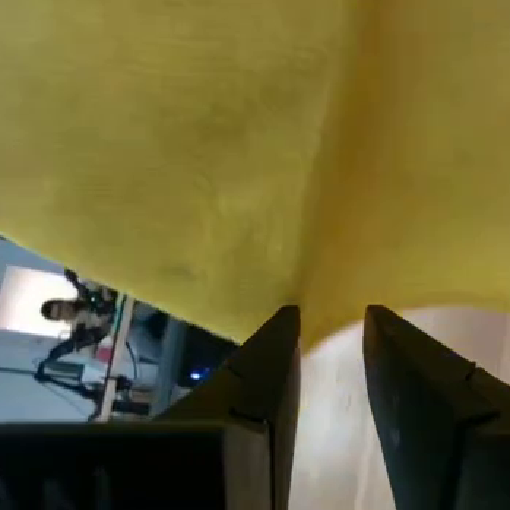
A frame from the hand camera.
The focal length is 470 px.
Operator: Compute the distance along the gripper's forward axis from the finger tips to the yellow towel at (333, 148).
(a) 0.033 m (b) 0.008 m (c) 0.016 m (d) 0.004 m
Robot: a
